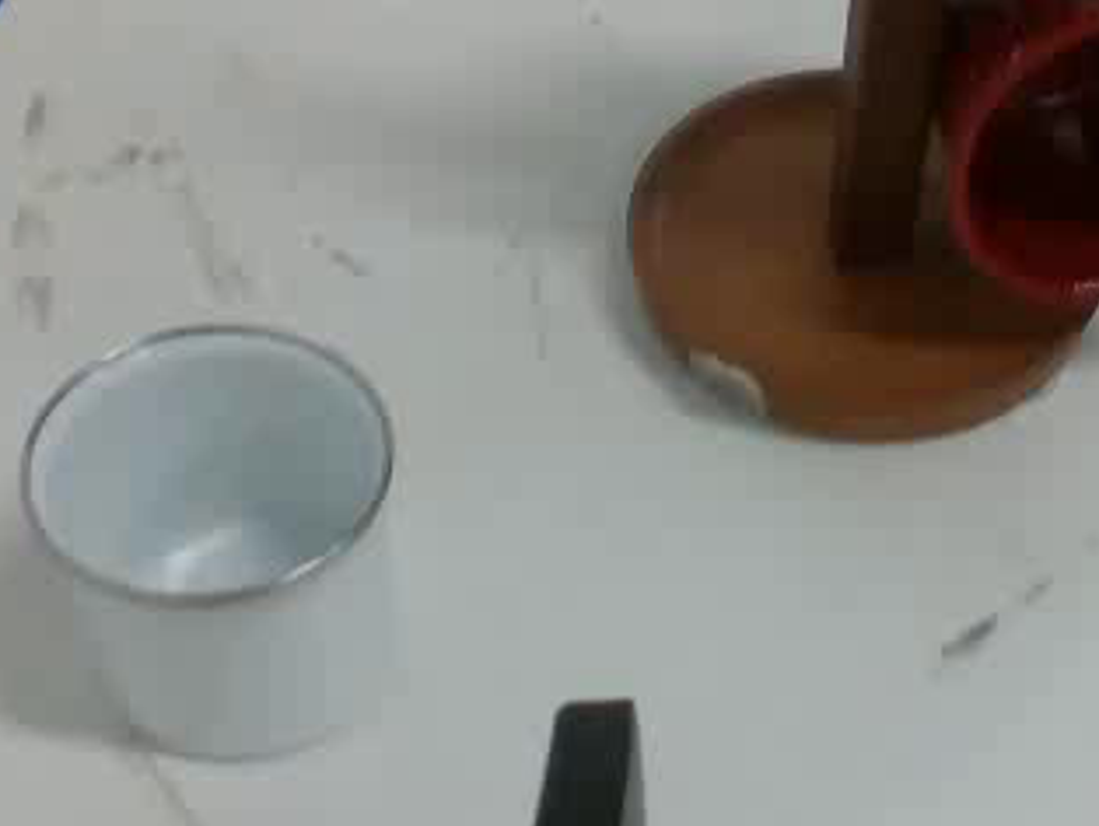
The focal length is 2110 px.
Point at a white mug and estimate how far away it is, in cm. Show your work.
Position in the image: (211, 467)
Endpoints: (208, 327), (208, 754)
Size in the image = 754 - 327 = 427 px
Physical size ≈ 10.7 cm
Distance from the camera = focal length × physical size / size in the image = 2110 × 10.7 / 427 = 52.9 cm
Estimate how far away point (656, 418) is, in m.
0.617
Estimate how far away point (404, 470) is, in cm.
59.9
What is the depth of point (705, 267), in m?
0.633
